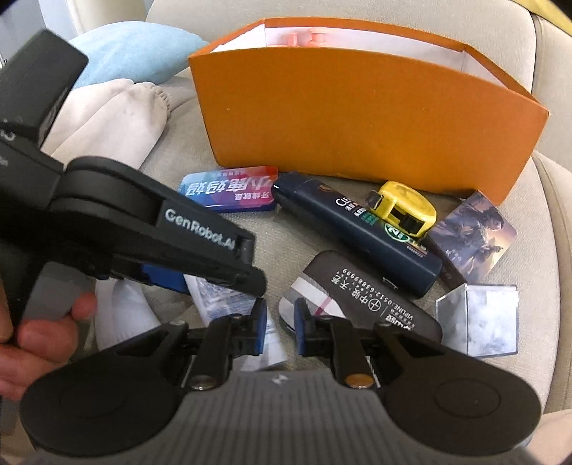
farthest of the surface at (200, 282) and the surface at (483, 369): surface at (200, 282)
the surface at (231, 401) range from camera (mm): 49
camera depth of the surface at (322, 137) (mm): 190
camera depth of the surface at (285, 255) (mm): 200
spatial distance the surface at (280, 244) to the surface at (322, 137) (mm): 89
